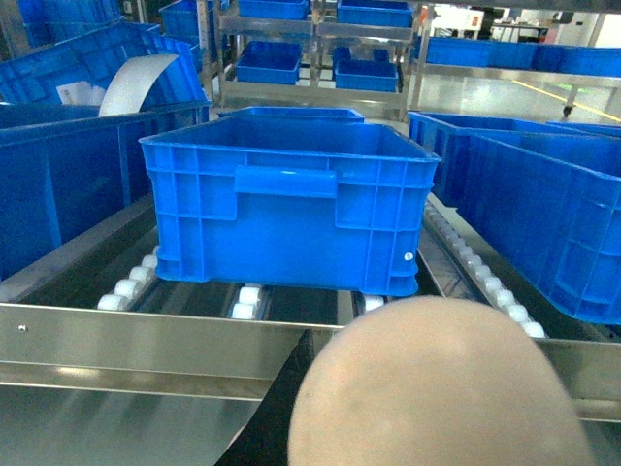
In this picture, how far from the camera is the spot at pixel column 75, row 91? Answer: 81.0 cm, roughly.
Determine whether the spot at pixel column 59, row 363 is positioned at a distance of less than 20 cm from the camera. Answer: no
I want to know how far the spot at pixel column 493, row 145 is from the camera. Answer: I'd say 67.6 cm.
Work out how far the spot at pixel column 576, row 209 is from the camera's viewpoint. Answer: That's 44.8 cm.
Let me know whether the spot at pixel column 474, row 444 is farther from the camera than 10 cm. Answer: no
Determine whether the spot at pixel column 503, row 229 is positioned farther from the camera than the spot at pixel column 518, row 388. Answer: yes
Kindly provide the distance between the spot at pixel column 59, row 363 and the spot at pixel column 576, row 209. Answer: Roughly 58.5 cm.
